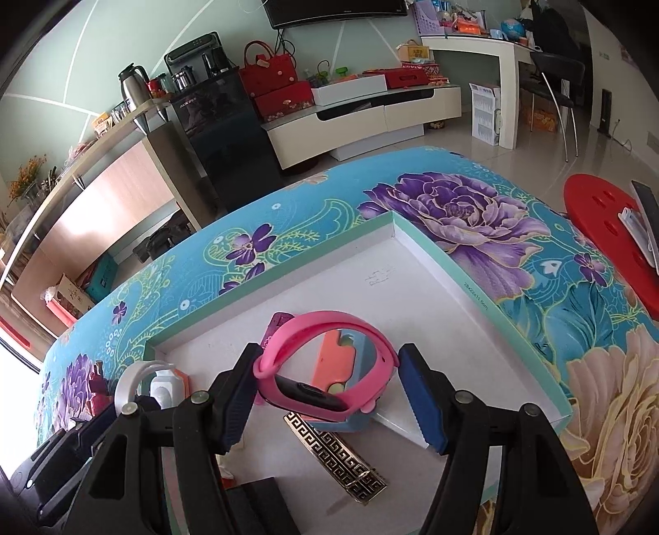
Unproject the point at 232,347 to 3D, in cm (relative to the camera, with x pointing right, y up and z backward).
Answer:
(-8.8, -5.9, -21.5)

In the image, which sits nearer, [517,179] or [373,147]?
[517,179]

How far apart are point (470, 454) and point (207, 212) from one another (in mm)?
1305

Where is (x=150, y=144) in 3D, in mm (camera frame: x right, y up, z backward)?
(-608, 474, -603)

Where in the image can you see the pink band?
(325, 366)

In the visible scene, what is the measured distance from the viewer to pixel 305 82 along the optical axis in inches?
40.31

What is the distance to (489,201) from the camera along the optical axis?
243 millimetres

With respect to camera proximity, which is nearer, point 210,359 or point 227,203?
point 210,359

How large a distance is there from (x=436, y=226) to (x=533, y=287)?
117mm

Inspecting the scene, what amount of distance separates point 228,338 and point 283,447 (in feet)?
0.377

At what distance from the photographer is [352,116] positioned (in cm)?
109.5

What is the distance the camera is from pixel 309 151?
3.806ft

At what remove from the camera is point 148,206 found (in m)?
1.102

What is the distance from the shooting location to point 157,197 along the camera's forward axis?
3.614ft

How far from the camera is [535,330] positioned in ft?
0.476

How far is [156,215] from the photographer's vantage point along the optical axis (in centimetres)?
129.0

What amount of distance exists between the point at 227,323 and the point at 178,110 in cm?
106.8

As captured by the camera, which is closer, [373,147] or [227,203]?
[227,203]
